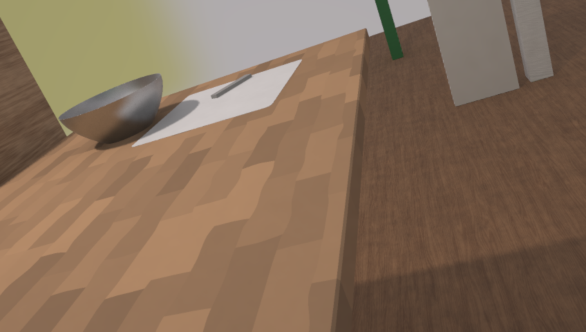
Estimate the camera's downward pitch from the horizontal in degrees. 21
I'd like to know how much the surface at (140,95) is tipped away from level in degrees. 76
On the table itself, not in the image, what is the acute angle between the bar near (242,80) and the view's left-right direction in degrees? 50
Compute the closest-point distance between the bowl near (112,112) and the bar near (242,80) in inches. 3
